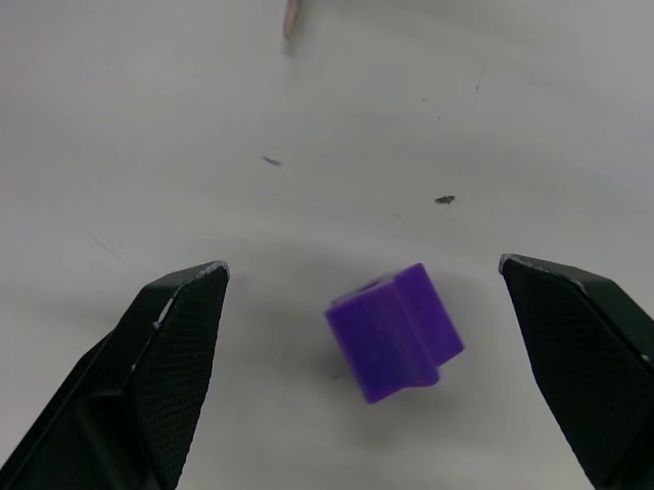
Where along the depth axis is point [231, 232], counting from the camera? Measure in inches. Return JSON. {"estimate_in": 5.0}
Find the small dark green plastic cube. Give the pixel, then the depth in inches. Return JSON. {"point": null, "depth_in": null}
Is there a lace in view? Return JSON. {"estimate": false}
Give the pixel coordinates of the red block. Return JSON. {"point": null}
